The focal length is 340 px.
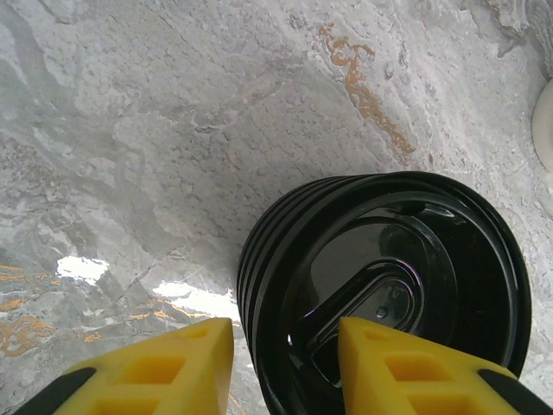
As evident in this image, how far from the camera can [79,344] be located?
141mm

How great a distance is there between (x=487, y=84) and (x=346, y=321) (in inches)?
5.98

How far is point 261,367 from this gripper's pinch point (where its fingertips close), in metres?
0.02

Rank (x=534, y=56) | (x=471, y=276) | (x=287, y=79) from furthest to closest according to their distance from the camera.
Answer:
1. (x=534, y=56)
2. (x=287, y=79)
3. (x=471, y=276)

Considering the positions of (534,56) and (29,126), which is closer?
(29,126)

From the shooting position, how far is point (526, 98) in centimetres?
17.7

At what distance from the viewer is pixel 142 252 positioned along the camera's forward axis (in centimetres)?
14.1

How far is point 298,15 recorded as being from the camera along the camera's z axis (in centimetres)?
14.2

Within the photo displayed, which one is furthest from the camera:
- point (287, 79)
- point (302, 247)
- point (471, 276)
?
point (287, 79)

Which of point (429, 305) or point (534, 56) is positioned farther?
point (534, 56)

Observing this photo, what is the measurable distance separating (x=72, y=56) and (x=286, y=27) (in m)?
0.08

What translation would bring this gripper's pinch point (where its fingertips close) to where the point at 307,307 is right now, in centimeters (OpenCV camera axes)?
(0.8, 0.1, 3.1)

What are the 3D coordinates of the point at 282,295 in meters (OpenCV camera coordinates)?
(0.001, 0.026, 0.101)

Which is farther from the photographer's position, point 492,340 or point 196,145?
point 196,145

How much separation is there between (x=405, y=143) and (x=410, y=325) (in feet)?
0.27

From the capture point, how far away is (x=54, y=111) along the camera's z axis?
0.13 meters

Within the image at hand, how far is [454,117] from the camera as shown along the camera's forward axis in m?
0.17

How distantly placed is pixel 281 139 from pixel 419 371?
105 mm

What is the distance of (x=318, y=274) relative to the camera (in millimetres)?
125

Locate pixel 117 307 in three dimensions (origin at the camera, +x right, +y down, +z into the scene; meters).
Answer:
(-0.069, 0.042, 0.142)

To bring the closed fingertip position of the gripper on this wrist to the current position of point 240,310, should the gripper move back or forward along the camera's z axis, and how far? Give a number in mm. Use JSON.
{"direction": "forward", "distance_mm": 48}

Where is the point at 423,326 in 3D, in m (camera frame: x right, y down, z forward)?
(0.056, 0.047, 0.133)

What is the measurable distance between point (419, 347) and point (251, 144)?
0.10 metres

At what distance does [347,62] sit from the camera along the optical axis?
0.15m

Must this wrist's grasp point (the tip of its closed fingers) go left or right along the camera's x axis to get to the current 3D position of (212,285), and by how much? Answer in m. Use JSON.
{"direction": "left", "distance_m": 0.032}

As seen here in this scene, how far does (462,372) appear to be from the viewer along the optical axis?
61 mm

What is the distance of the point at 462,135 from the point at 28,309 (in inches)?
8.31
